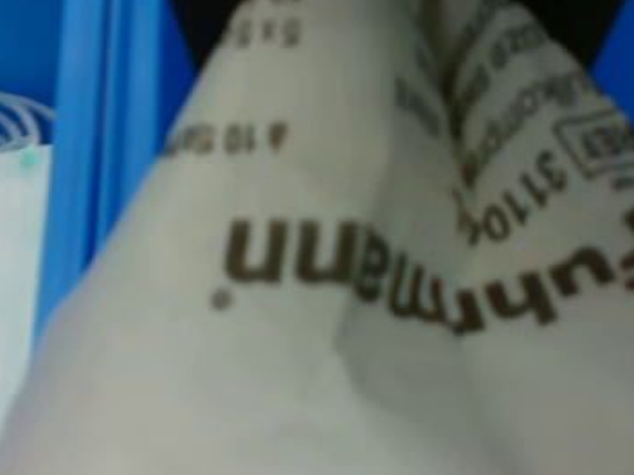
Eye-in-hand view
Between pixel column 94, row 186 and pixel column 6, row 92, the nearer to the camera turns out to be pixel column 94, row 186.
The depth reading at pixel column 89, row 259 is 23.1 centimeters.
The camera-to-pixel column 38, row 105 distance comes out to 38.0 centimeters.
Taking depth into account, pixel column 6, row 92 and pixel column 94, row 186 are 15.1 centimeters apart.
